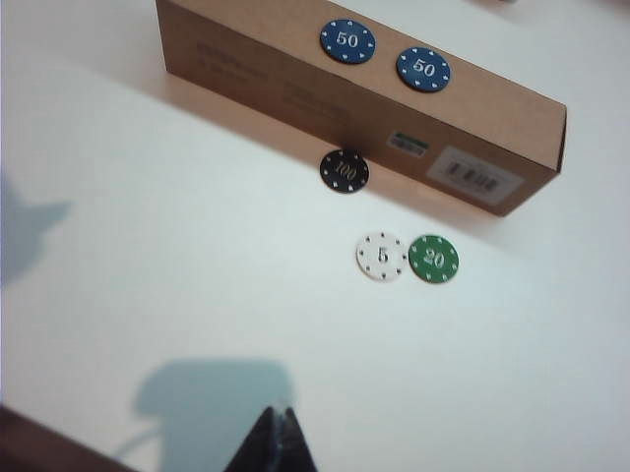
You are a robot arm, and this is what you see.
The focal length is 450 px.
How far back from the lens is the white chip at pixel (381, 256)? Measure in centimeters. 32.4 centimeters
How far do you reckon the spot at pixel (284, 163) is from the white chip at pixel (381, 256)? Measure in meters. 0.101 meters
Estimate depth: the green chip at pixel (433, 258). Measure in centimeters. 33.1 centimeters
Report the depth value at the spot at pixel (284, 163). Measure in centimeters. 34.0 centimeters
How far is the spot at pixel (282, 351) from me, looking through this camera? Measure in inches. 11.2 inches
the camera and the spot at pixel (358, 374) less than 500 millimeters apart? yes
